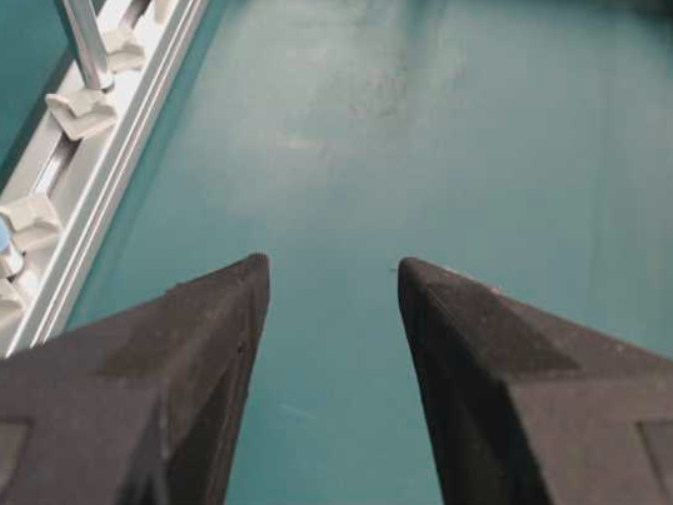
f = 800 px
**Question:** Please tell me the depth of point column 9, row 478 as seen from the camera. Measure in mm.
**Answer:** Its depth is about 63 millimetres.

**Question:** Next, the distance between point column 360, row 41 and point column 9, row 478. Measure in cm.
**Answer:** Around 31.3 centimetres, point to point.

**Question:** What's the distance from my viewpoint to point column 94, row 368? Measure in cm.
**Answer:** Around 8.0 centimetres.

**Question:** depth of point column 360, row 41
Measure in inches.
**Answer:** Point column 360, row 41 sits about 13.9 inches away.

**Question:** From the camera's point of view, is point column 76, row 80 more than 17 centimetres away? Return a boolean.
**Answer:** true

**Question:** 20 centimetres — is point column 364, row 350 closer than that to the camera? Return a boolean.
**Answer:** false

